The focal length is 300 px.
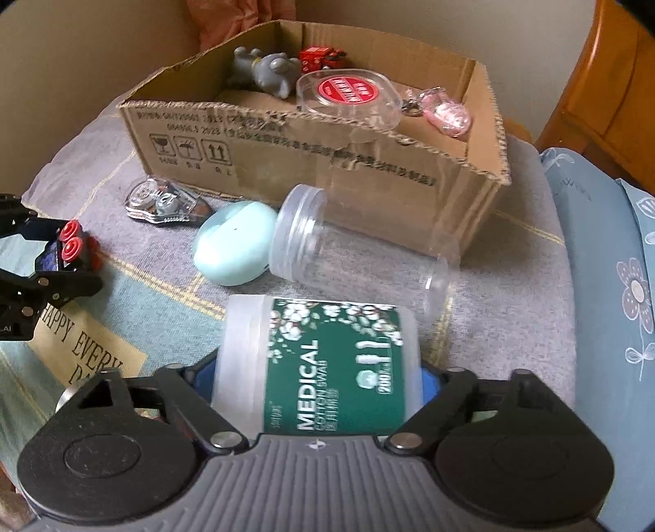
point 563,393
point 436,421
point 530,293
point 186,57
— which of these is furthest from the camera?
point 186,57

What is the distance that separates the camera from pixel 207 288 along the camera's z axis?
0.178 meters

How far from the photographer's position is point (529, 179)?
9.71 inches

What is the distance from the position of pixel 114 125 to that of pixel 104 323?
0.251 meters

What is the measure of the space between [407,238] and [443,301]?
1.78 inches

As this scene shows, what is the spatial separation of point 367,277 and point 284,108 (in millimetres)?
171

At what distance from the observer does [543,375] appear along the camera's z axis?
15.3 cm

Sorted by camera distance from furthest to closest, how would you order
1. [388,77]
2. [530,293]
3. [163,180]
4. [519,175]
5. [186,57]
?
[186,57]
[388,77]
[519,175]
[163,180]
[530,293]

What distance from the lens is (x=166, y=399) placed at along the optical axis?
7.2 centimetres

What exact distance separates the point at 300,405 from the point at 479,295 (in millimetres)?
142

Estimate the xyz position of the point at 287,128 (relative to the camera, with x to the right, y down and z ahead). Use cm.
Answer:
(-1.5, -7.7, 14.1)

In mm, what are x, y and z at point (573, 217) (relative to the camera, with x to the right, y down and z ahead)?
(436, -107, 373)

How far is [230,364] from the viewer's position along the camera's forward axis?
10.4cm

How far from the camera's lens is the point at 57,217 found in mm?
204

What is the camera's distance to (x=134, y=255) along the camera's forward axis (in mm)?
187

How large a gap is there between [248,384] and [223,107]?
13.8 cm

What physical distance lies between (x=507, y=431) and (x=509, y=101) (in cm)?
92.5

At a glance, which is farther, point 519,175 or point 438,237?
point 519,175

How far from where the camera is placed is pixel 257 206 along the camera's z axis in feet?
0.593

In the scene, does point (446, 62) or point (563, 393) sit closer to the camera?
point (563, 393)

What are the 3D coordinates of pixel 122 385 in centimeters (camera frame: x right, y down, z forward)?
(-5.6, 3.0, 7.1)

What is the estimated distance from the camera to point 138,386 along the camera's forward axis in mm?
77

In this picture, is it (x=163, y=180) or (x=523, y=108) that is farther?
(x=523, y=108)
